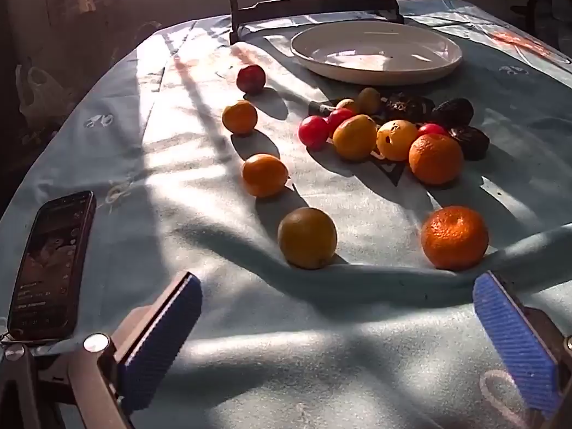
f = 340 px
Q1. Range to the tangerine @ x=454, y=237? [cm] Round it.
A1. 19 centimetres

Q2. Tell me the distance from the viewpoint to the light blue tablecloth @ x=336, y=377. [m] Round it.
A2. 0.15 metres

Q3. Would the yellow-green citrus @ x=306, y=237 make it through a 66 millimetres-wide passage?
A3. yes

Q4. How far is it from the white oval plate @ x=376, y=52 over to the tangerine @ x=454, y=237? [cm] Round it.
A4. 40 centimetres

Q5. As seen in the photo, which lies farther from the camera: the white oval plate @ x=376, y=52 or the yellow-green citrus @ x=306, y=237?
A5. the white oval plate

